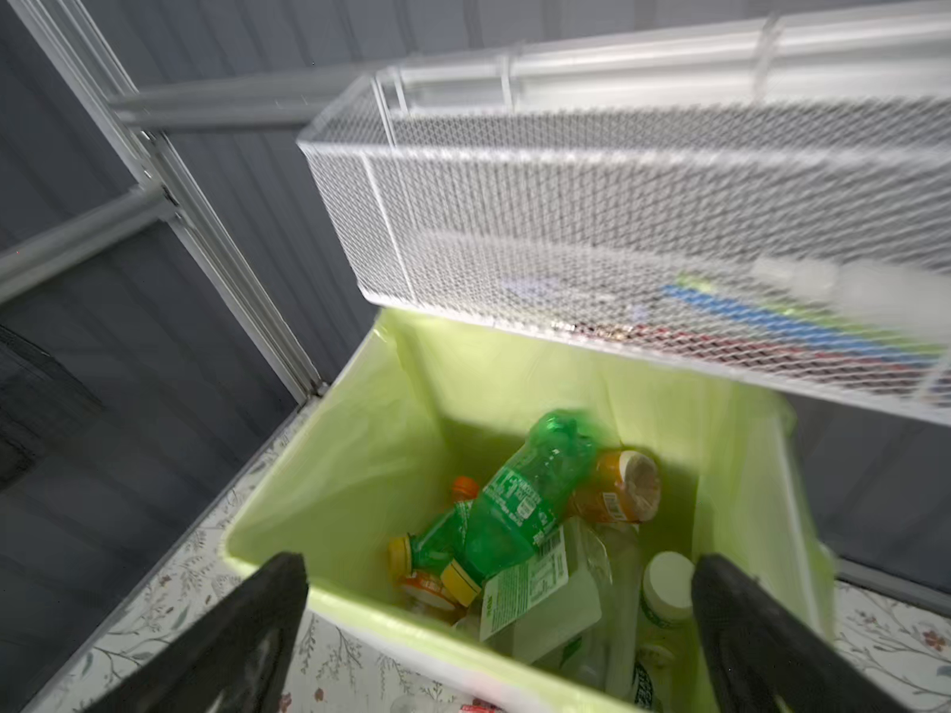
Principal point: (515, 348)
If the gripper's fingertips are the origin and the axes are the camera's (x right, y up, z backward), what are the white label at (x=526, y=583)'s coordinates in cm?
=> (2.1, -11.0, -19.7)
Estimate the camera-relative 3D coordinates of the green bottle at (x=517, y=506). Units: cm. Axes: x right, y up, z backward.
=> (1.5, -11.6, -31.3)
